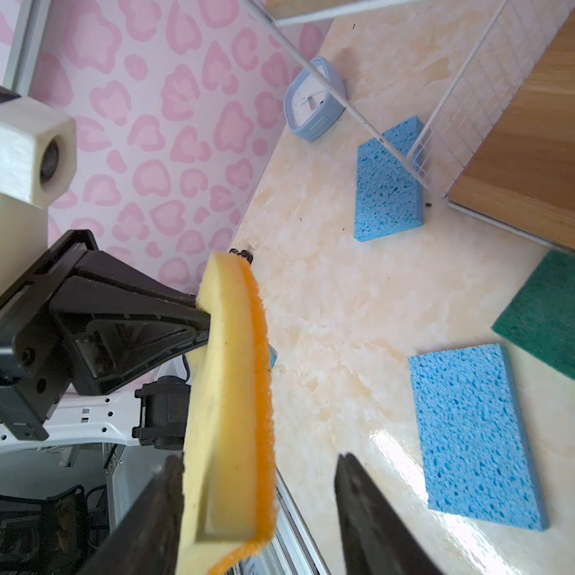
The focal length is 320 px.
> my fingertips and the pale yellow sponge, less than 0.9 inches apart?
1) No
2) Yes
2
